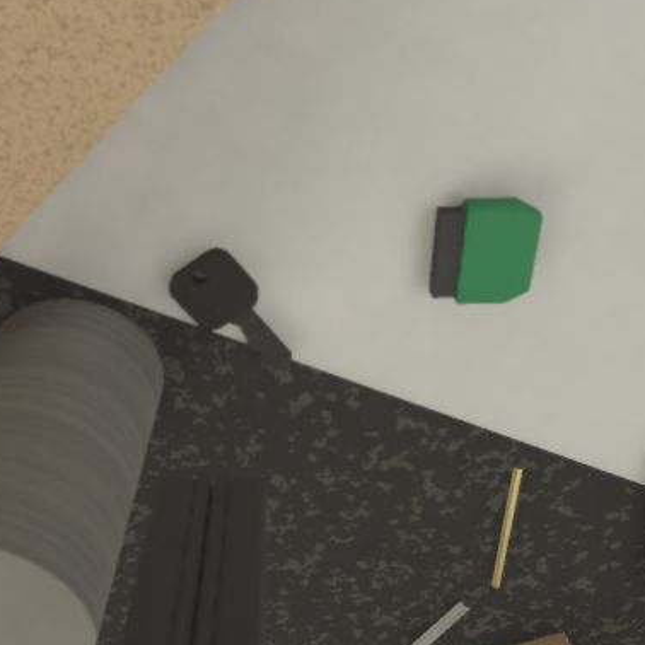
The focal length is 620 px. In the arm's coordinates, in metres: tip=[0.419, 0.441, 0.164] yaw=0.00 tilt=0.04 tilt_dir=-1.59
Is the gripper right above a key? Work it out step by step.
Key: pixel (227, 302)
Going straight down, the gripper lands at: (239, 293)
Offset right in the image ≈ -0.003 m
Offset up in the image ≈ -0.003 m
Image right, in the arm's axes = (cos(yaw), sin(yaw)) = (cos(0.00), sin(0.00)) = (1.000, 0.000)
Image up, in the arm's axes = (-sin(yaw), cos(yaw)) = (0.000, 1.000)
Move = offset right * image right + offset up * image up = -0.003 * (1.000, 0.000) + (-0.003) * (0.000, 1.000) = (-0.003, -0.003) m
Target = tip + move = (0.419, 0.441) + (-0.003, -0.003) = (0.416, 0.438) m
Distance to move = sqrt((-0.003)^2 + (-0.003)^2) = 0.004 m
Lined up (within 0.02 m)? 0.004 < 0.02, so yes
